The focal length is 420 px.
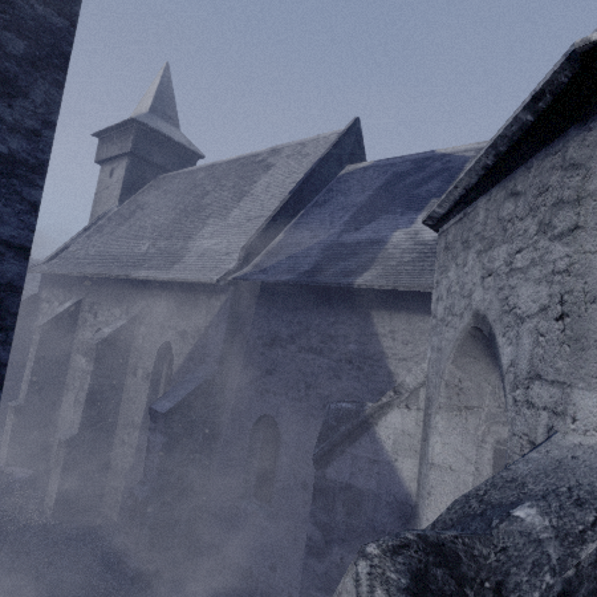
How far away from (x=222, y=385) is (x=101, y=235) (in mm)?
11821

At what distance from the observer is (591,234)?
2.14m

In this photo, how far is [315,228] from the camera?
11224 millimetres

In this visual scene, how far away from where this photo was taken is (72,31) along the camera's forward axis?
13.2ft

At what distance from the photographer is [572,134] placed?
235 centimetres

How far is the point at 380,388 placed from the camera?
8.00 metres

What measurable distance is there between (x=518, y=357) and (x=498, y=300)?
1.67 feet

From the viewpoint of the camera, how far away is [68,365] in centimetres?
1611

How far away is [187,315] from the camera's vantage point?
11.8 meters

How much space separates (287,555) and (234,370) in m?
4.24

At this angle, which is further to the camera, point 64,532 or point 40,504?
point 40,504

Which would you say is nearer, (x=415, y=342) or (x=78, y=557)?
(x=415, y=342)

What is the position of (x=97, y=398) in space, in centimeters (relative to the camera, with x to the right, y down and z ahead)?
(-598, 299, 1271)

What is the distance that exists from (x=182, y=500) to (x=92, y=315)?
8406 millimetres

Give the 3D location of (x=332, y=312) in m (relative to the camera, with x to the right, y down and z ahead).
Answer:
(0.73, 0.30, 9.00)

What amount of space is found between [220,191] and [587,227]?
14.9 metres

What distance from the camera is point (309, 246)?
415 inches

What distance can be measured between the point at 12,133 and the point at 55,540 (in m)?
10.5

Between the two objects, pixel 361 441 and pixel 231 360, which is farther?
pixel 231 360

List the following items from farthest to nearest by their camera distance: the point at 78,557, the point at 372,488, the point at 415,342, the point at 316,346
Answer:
the point at 78,557 > the point at 316,346 > the point at 415,342 > the point at 372,488

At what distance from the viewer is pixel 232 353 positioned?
10831 millimetres

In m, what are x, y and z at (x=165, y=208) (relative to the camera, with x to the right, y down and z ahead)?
(-5.47, -3.68, 17.58)

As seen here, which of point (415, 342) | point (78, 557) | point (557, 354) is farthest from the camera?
point (78, 557)
